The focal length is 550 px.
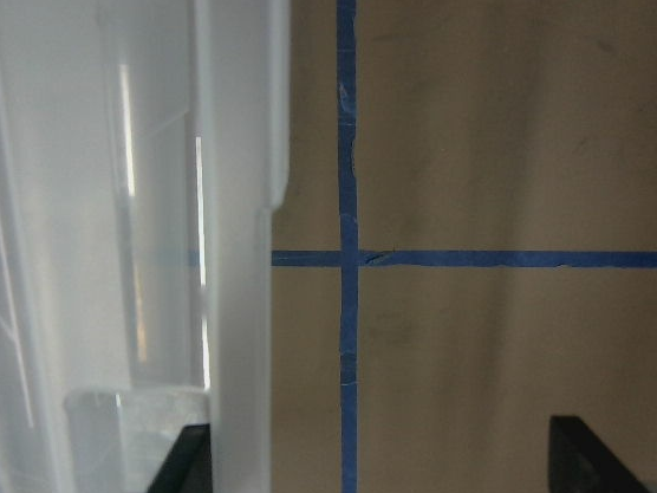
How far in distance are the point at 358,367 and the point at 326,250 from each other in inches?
3.11

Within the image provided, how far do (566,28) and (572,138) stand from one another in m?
0.06

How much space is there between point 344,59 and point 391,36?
27 mm

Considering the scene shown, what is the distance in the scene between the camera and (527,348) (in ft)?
1.08

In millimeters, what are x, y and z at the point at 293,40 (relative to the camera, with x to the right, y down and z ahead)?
(-18, -105, 276)

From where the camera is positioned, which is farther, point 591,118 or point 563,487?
point 591,118

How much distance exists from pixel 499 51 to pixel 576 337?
0.17m

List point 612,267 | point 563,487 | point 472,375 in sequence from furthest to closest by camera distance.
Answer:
point 472,375 > point 612,267 > point 563,487

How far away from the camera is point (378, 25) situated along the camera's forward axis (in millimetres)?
272

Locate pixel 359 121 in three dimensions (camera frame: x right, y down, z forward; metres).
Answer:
(0.017, -0.067, 0.289)

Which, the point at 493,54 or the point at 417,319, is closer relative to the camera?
the point at 493,54

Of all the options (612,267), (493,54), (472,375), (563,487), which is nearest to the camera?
(563,487)

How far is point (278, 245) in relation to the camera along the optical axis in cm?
31.6

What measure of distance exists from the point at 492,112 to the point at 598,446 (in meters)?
0.20

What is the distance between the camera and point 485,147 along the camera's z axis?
289mm

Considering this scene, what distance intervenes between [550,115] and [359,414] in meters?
0.21

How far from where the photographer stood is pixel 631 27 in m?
0.26

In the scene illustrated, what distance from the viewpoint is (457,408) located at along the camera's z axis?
0.34m

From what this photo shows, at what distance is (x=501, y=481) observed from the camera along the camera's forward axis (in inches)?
14.27

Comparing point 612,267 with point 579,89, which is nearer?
point 579,89

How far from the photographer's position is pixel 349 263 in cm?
31.7

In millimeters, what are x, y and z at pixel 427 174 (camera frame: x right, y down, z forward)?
(54, -39, 296)

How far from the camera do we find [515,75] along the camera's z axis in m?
0.28
